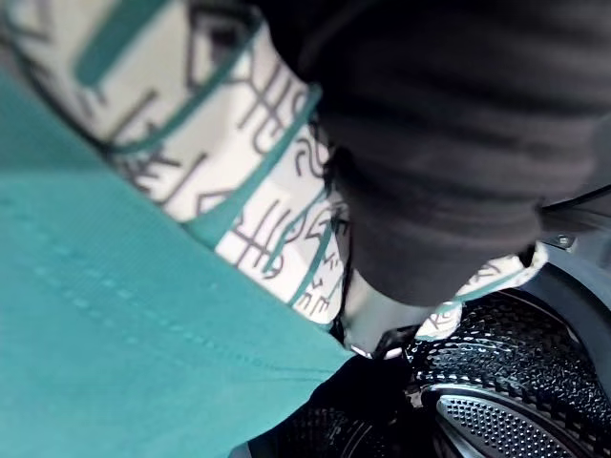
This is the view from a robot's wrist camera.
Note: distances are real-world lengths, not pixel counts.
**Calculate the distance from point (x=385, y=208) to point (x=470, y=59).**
Roughly 3.0 centimeters

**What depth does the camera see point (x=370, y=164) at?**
Roughly 6.3 centimeters

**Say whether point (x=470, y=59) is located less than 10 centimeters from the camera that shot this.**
Yes

